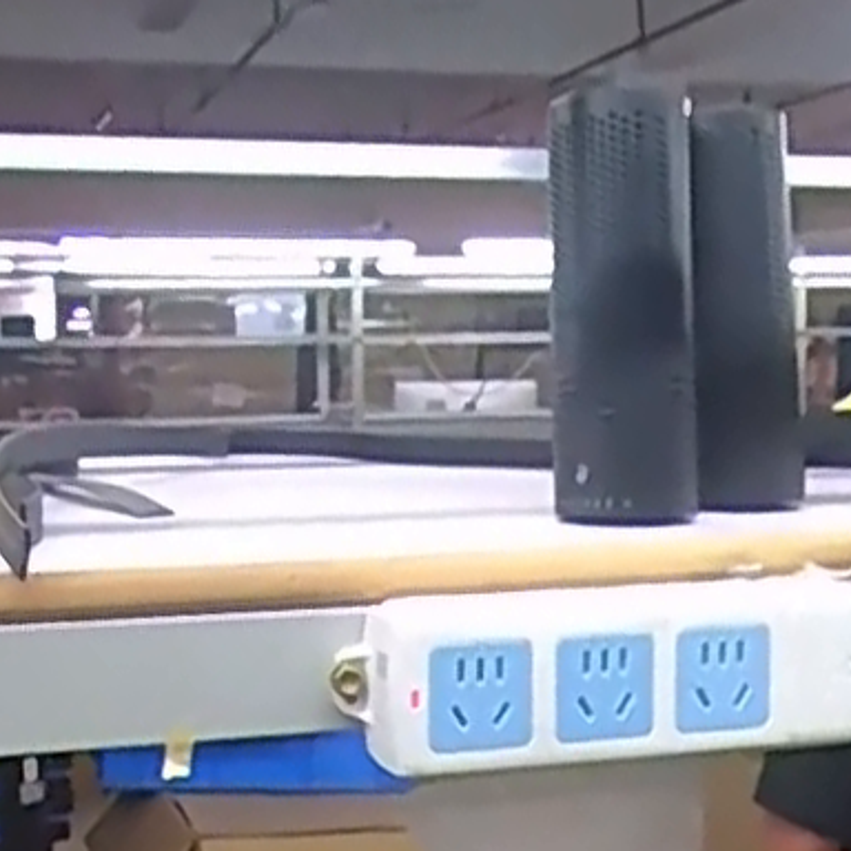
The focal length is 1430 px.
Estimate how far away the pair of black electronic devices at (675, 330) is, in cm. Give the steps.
Edges: (669, 86), (672, 523)
Real size ≈ 17.6 cm
Apparent size = sqrt((672 - 669)^2 + (523 - 86)^2) = 437 px
Distance from the camera = focal length * real size / apparent size = 1430 * 17.6 / 437 = 57.6 cm
